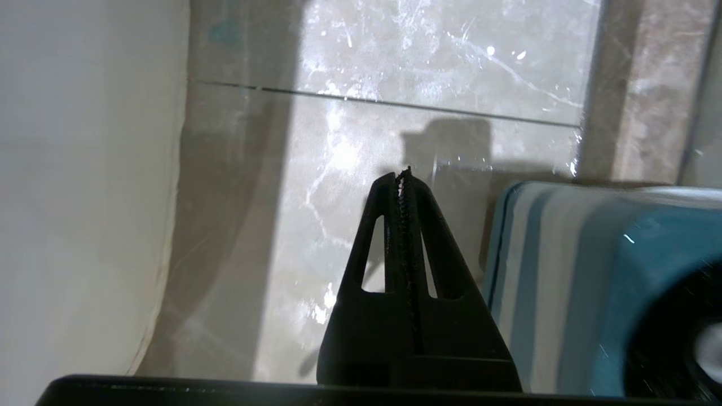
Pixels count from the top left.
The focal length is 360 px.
* **camera-to-point at (300, 199) distance:** 11.0 inches
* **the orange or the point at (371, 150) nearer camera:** no orange in this image
* **striped brush holder pixel:** (569, 282)
